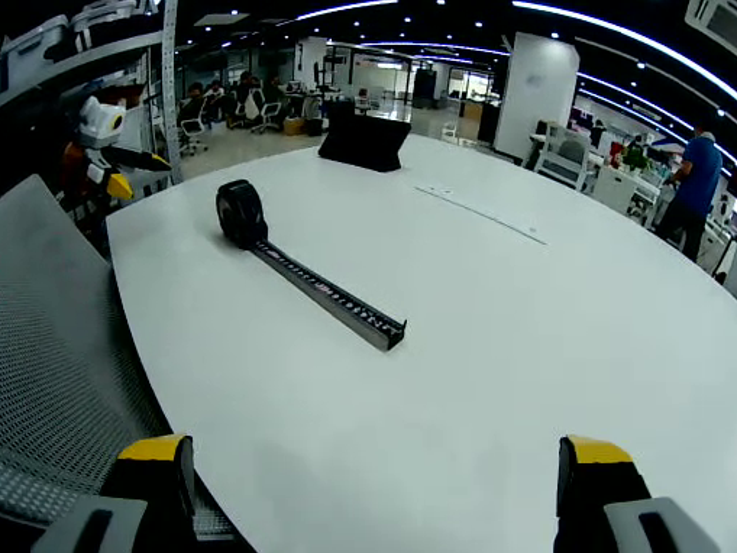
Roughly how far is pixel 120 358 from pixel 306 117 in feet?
16.852

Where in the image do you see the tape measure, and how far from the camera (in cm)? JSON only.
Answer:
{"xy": [242, 210], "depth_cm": 37.9}

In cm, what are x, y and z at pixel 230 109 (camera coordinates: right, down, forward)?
(-246.2, -308.0, 458.5)

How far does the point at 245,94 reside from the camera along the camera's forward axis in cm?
452.0

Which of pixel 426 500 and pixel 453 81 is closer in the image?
pixel 426 500

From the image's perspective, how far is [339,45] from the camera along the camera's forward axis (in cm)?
513.4

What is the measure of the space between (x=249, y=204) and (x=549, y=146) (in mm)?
3093

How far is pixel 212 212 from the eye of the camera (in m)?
0.513

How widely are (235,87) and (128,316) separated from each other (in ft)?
19.957

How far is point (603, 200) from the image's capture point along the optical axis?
2.372 metres

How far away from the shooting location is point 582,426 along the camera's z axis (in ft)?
0.709

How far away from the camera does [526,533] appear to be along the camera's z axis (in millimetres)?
143

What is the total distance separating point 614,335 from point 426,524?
351 millimetres

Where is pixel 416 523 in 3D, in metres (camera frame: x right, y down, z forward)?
(0.033, 0.168, 0.158)

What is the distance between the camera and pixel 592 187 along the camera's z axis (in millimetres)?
2444

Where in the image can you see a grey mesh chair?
[16, 377]

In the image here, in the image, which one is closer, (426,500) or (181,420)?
(426,500)

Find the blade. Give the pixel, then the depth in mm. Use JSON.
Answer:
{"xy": [329, 293], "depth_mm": 329}

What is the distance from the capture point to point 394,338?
284mm

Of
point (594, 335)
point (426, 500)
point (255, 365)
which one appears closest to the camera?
point (426, 500)
